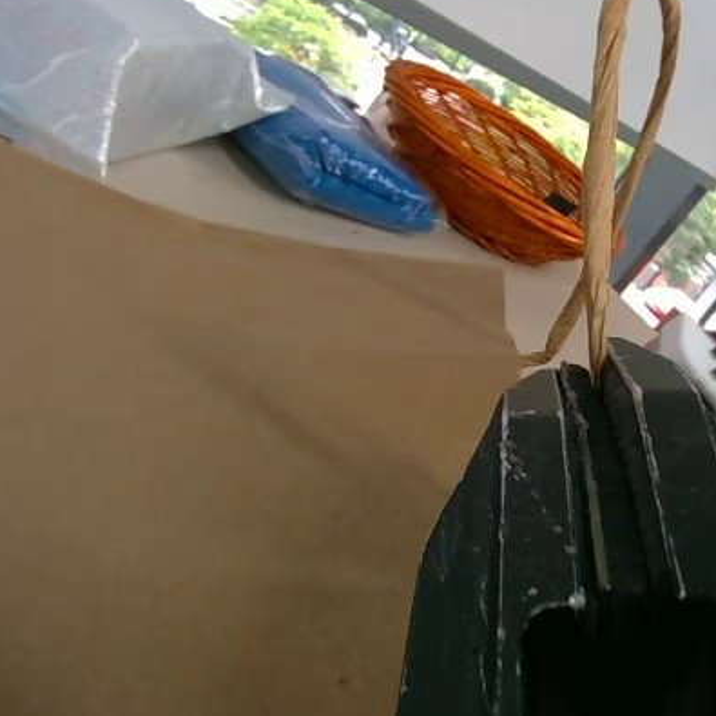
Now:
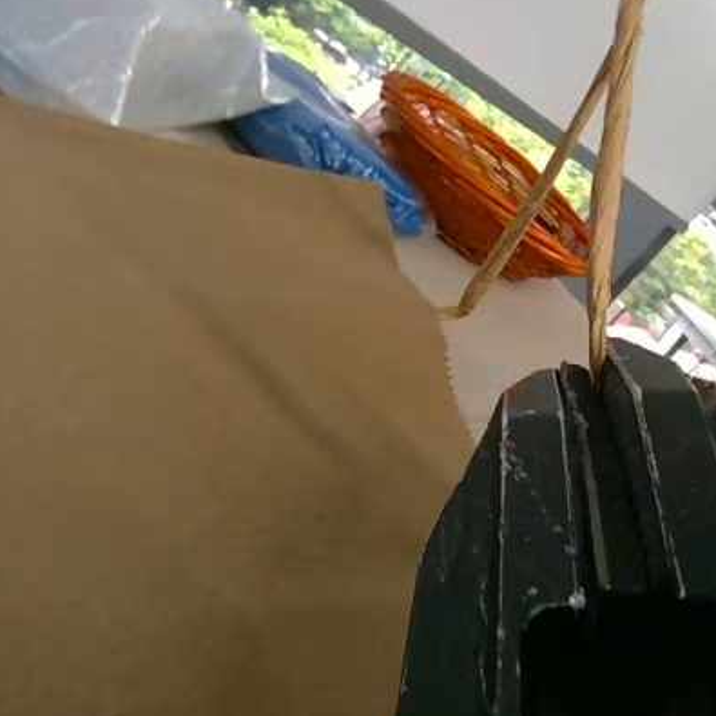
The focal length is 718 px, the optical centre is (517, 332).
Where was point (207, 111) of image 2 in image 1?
[203, 127]
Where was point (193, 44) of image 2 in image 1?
[177, 64]
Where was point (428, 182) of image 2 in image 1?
[437, 173]
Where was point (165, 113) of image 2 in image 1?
[159, 135]
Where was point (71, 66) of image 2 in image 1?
[54, 103]
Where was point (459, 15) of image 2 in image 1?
out of view
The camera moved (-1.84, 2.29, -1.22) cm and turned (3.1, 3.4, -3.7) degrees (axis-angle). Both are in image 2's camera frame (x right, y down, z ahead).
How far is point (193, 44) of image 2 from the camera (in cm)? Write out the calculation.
Same point in image 1: (177, 64)
Lens distortion: small
Without the rotation = (177, 64) rotated by (-3.1, -3.4, 3.7) degrees = (148, 77)
Disparity in x = 148 - 193 = -45 px
Pixels from centre = 148 - 517 = -369 px
Depth = (focal length * move right - pixels from centre * move ahead) / disparity = (718 * (-1.84) - (-369) * (-1.22)) / (-45) = (-1321.12 - 450.18) / (-45) = -1771.3 / (-45) = 39.4 cm
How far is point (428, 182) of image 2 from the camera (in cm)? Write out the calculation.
Same point in image 1: (437, 173)
Lens distortion: small
Without the rotation = (437, 173) rotated by (-3.1, -3.4, 3.7) degrees = (404, 206)
Disparity in x = 404 - 428 = -24 px
Pixels from centre = 404 - 517 = -113 px
Depth = (focal length * move right - pixels from centre * move ahead) / disparity = (718 * (-1.84) - (-113) * (-1.22)) / (-24) = (-1321.12 - 137.86) / (-24) = -1458.98 / (-24) = 60.8 cm
